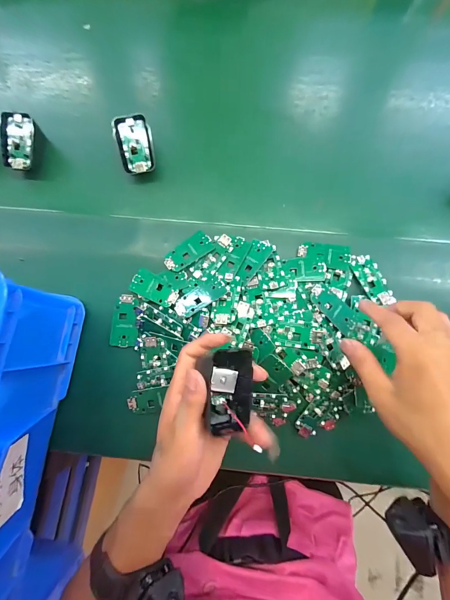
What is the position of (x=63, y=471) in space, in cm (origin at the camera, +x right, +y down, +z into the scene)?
(-30.0, 31.9, 52.1)

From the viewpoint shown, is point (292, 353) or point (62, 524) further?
point (62, 524)

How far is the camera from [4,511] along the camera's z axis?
27.6 cm

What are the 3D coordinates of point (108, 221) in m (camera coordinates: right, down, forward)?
(-0.215, -0.144, 0.516)

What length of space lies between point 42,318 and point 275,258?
263 mm

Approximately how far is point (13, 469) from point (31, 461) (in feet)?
0.083

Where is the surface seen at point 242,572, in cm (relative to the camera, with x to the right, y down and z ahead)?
(2.0, 31.8, 32.7)

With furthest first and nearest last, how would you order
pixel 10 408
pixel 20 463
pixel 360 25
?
pixel 360 25 → pixel 20 463 → pixel 10 408

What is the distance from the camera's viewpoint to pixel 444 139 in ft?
1.305

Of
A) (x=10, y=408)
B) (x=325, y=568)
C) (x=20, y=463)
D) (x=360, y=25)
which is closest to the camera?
(x=10, y=408)

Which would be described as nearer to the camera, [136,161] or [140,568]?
[140,568]

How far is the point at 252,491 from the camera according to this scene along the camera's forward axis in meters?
0.409

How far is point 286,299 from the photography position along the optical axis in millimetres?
336

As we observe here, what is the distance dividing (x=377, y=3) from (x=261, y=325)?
61.2 centimetres

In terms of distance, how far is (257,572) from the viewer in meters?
0.326

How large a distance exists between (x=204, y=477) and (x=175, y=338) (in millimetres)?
143

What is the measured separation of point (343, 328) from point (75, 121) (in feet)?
1.584

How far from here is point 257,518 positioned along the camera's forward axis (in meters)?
0.379

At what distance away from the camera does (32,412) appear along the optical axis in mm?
289

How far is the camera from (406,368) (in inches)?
8.98

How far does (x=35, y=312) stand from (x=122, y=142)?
9.38 inches

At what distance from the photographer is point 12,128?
36.4cm

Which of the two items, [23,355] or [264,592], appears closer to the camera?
[23,355]
